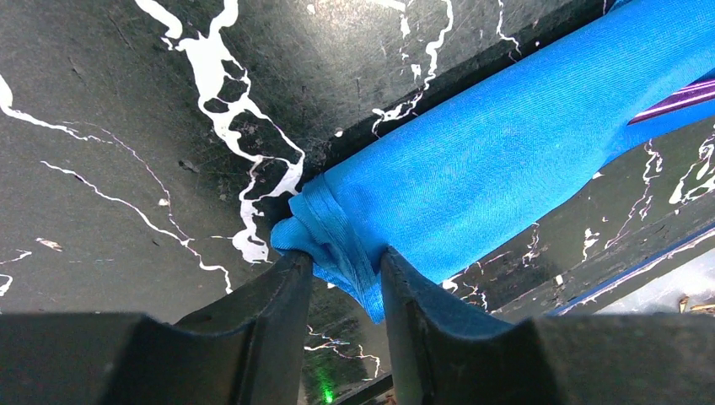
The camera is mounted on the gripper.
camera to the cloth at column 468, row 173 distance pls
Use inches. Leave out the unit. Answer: 5
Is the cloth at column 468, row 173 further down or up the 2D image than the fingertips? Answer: Up
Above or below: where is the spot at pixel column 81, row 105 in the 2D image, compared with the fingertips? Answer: Above
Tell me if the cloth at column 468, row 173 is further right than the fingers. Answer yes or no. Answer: Yes
